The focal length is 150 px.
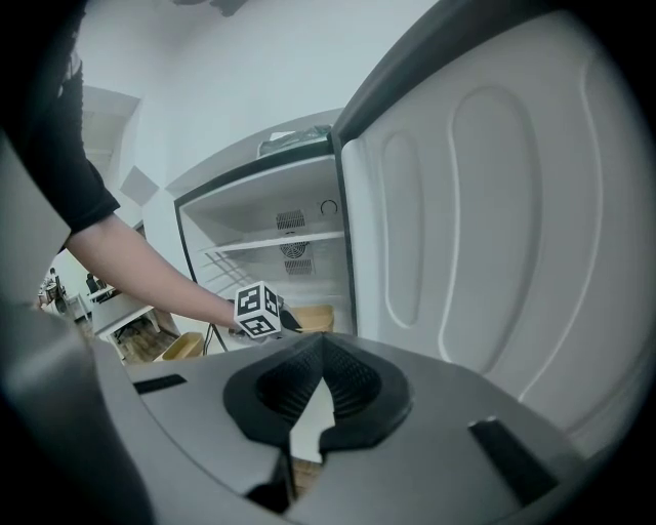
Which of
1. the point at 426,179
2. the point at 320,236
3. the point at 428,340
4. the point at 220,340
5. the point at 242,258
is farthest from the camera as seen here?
the point at 242,258

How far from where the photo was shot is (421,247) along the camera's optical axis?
0.289 ft

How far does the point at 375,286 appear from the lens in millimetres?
144

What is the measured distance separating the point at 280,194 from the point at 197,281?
29.9 centimetres

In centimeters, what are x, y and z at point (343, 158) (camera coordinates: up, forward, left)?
(8.7, 12.0, -1.4)

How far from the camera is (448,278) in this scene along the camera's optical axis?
73 millimetres

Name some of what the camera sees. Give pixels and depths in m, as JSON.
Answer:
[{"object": "container", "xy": [313, 317], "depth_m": 0.469}]

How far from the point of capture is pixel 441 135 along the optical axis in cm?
5.2

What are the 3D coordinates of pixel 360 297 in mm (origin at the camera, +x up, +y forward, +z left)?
(-40, 154, -34)

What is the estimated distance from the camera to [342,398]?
0.242ft

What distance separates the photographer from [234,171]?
0.22m

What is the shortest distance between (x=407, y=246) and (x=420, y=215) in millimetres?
25

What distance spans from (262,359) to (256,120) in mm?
688

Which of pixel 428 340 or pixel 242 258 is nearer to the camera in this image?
pixel 428 340

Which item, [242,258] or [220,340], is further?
[242,258]

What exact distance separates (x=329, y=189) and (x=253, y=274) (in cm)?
38.1

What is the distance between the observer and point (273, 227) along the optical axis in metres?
0.46

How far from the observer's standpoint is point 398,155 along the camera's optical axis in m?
0.08
